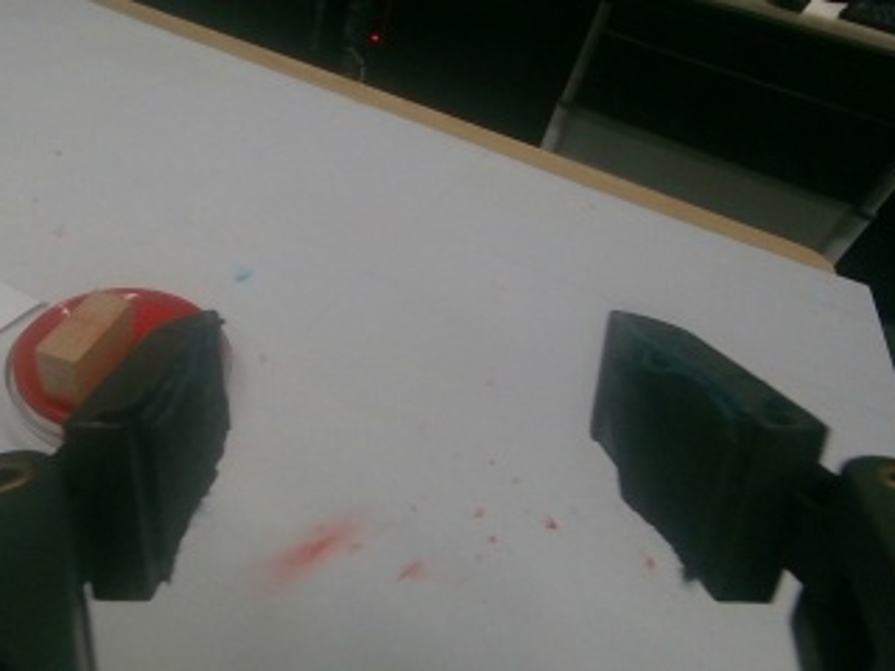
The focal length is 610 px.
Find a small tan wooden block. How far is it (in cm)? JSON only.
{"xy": [82, 350], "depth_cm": 19.7}
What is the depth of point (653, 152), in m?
1.621
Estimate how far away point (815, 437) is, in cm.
6.6
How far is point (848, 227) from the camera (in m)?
1.568
